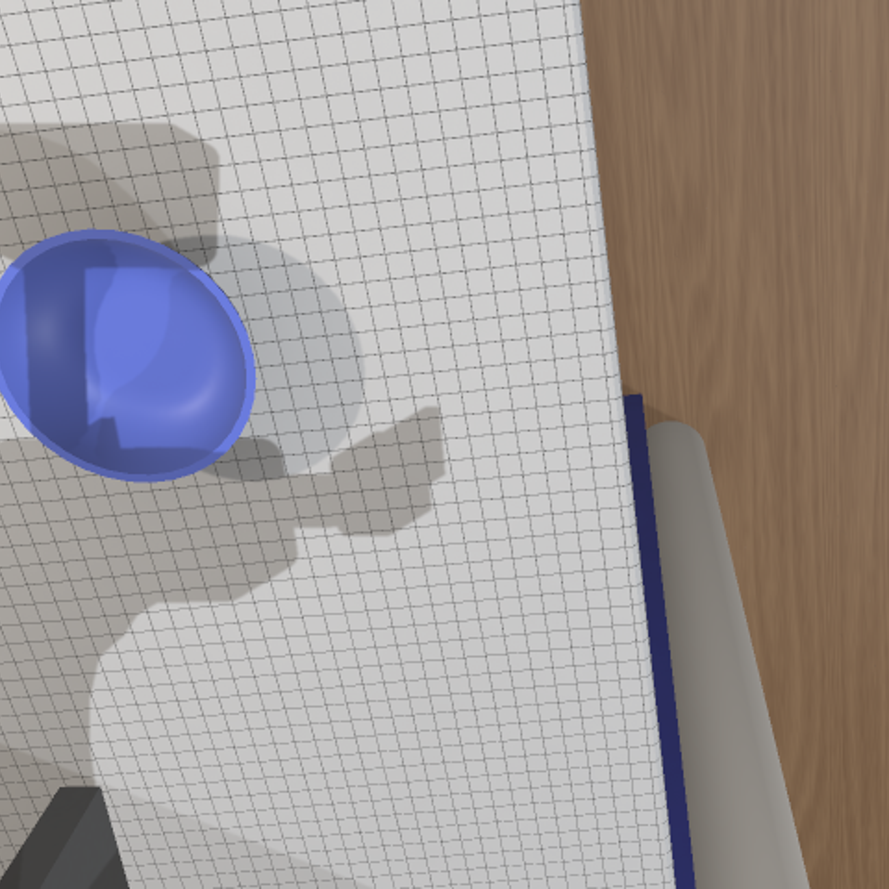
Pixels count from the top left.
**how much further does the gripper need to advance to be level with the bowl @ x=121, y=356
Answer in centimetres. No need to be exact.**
24

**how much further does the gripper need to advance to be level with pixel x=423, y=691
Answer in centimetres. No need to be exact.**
24

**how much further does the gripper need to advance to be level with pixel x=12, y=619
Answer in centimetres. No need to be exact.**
25

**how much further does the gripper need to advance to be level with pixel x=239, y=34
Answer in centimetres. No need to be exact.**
25

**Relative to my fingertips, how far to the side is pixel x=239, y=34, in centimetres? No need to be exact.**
left: 10

